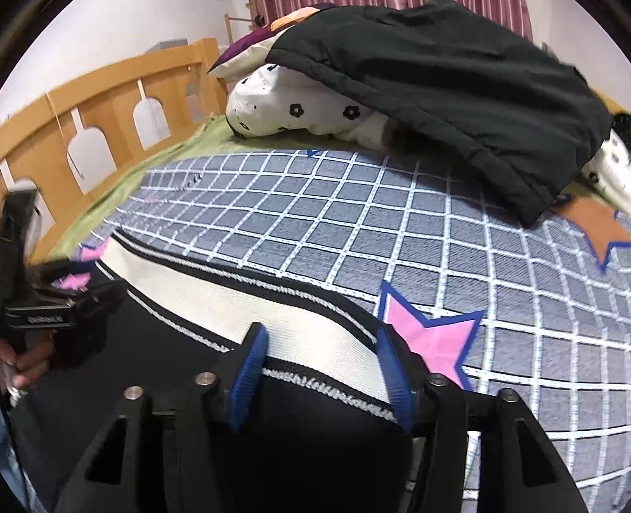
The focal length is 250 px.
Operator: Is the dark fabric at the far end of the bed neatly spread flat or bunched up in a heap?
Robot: It is bunched up in a heap.
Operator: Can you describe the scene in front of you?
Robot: I'm looking at a bed with a curved wooden rail and a grey, white-gridded cover decorated with stars. A black garment with a wide white band lies near my gripper, and a dark piece of fabric is heaped on top of patterned bedding at the far end. At the left edge, part of a hand is visible beside a black device.
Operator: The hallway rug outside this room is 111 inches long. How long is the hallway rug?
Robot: 111 inches
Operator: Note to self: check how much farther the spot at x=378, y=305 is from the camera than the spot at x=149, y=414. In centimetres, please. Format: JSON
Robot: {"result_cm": 12.0}
